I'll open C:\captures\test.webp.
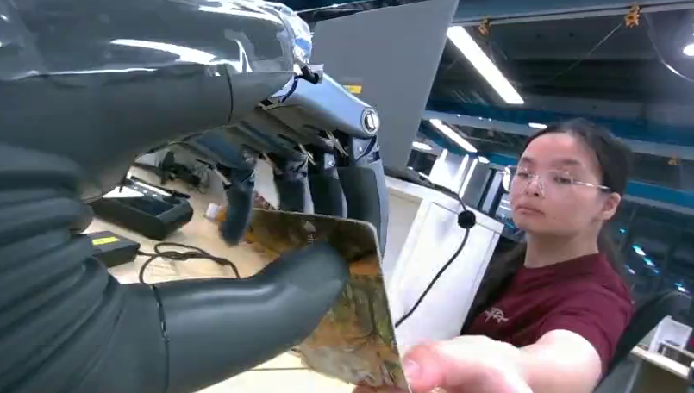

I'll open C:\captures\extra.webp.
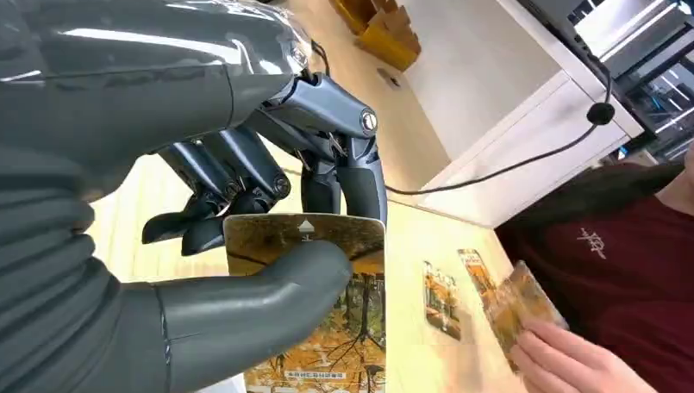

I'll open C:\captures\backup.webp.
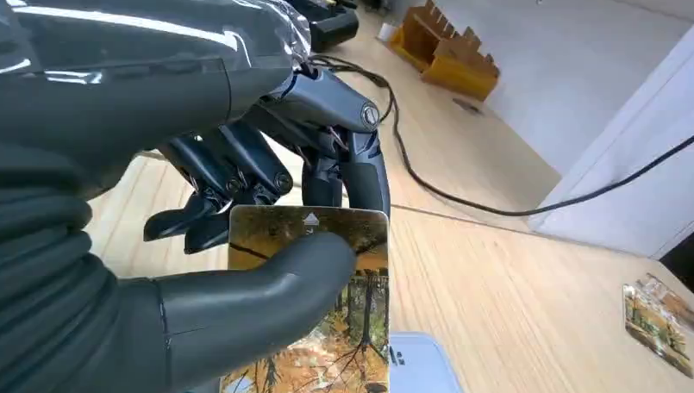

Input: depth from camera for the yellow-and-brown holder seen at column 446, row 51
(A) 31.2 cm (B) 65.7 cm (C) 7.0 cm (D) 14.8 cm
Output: (B) 65.7 cm
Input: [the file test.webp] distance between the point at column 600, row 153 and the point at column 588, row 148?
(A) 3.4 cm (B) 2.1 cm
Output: (B) 2.1 cm
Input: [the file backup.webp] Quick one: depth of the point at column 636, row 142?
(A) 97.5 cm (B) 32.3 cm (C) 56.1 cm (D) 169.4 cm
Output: (B) 32.3 cm
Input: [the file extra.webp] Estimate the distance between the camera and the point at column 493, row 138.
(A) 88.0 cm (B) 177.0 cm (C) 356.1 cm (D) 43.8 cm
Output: (D) 43.8 cm
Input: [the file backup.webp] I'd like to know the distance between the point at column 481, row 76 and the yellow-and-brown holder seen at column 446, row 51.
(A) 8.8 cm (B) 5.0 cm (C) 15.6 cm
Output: (A) 8.8 cm
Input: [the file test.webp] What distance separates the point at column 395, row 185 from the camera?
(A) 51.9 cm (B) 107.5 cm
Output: (A) 51.9 cm
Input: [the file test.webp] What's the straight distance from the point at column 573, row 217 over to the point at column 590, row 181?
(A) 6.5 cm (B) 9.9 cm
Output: (A) 6.5 cm
